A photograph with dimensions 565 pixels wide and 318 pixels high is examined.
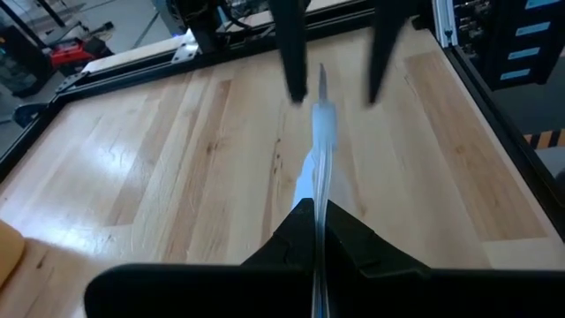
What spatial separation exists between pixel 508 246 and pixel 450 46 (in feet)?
0.920

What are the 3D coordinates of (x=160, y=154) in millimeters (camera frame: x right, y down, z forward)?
(-178, -10, 409)

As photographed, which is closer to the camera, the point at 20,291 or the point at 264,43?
the point at 20,291

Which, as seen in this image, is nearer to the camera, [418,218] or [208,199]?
[418,218]

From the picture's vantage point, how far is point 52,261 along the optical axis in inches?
13.21

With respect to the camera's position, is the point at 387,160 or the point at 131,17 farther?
the point at 131,17

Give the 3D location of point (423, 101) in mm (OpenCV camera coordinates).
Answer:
(163, -71, 334)

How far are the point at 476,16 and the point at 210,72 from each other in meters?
0.450

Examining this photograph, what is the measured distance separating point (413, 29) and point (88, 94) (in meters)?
0.638

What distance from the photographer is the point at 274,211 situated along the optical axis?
0.964 ft

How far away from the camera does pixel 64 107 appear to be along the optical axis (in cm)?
61.2

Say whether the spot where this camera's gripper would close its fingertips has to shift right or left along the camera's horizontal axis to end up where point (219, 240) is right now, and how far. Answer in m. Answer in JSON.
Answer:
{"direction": "left", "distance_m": 0.076}

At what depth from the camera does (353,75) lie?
1.316 ft

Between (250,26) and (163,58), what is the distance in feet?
0.634

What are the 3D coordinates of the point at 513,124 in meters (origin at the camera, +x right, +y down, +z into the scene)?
(0.224, -0.037, 0.277)

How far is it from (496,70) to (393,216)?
42.1cm

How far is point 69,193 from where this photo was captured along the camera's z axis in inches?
16.16

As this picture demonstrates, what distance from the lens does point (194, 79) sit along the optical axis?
1.714 feet

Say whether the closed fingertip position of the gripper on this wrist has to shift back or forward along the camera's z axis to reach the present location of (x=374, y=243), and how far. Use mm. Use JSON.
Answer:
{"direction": "back", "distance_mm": 41}

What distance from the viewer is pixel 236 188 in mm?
327

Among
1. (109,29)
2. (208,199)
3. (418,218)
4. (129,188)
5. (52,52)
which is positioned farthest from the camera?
(109,29)

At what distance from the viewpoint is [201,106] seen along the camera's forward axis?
458 mm

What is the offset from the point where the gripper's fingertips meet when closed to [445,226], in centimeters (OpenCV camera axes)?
(12.5, 3.5, 12.8)

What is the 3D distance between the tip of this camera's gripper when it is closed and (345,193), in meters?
0.182

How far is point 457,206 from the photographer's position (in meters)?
0.245

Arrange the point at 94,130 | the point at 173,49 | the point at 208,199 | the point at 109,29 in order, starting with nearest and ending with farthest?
1. the point at 208,199
2. the point at 94,130
3. the point at 173,49
4. the point at 109,29

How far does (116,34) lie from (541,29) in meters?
4.023
